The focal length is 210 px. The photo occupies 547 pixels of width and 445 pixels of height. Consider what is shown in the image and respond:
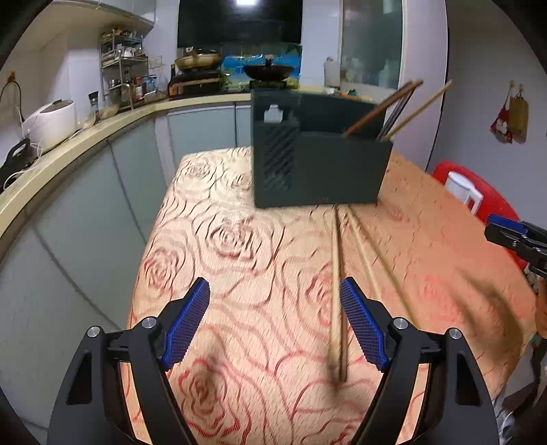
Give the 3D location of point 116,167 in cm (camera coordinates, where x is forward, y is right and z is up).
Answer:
(59.6, -57.6, 21.9)

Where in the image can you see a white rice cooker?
(53, 120)

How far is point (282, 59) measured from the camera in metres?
1.184

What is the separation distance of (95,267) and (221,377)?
600 mm

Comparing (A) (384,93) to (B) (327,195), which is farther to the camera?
(A) (384,93)

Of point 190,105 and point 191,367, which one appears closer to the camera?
point 191,367

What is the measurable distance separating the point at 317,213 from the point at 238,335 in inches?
7.99

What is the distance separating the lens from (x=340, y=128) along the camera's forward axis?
10.99 inches

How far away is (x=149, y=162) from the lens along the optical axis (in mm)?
889

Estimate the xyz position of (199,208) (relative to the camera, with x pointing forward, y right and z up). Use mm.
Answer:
(305, -112, 28)

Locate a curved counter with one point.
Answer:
(85, 137)

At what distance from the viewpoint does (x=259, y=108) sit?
217 mm

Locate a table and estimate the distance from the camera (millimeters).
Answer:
[239, 240], 256 millimeters

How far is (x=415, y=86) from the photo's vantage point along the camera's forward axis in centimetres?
17.2

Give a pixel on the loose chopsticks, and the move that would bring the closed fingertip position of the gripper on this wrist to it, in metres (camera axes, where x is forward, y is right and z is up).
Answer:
(337,274), offset (0.087, 0.070, -0.016)

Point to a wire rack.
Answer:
(125, 68)

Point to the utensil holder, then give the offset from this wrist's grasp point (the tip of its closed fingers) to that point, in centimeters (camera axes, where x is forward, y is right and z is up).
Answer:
[318, 164], offset (14.1, 6.2, 11.8)

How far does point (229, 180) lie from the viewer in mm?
375

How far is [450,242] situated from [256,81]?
1.289 meters

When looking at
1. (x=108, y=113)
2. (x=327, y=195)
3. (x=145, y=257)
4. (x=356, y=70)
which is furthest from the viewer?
(x=356, y=70)

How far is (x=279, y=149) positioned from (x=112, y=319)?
0.723 meters

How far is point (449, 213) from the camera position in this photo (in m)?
0.329

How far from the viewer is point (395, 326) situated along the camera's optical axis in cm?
6.8
